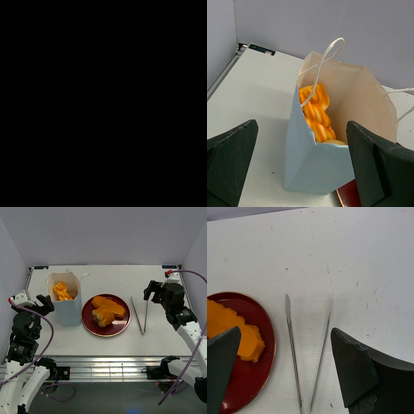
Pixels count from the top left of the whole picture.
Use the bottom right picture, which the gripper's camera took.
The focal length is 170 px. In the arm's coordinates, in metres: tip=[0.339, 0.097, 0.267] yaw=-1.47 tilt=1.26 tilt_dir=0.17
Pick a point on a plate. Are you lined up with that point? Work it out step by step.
Plate: at (260, 379)
Where the gripper would land, going straight down: (313, 359)
Offset right in the image ≈ -0.122 m
Offset up in the image ≈ -0.044 m
Image right, in the arm's axes = (cos(yaw), sin(yaw)) = (cos(-1.47), sin(-1.47)) = (0.101, -0.995)
Image up, in the arm's axes = (-sin(yaw), cos(yaw)) = (0.995, 0.101)
Move = offset right × image right + offset up × image up = -0.122 × (0.101, -0.995) + (-0.044) × (0.995, 0.101) = (-0.056, 0.117) m
Goal = tip + move = (0.339, 0.097) + (-0.056, 0.117) = (0.283, 0.214) m
Length of the move = √((-0.056)² + 0.117²) = 0.130 m
Lined up (within 0.02 m)? 0.130 ≥ 0.02, so no
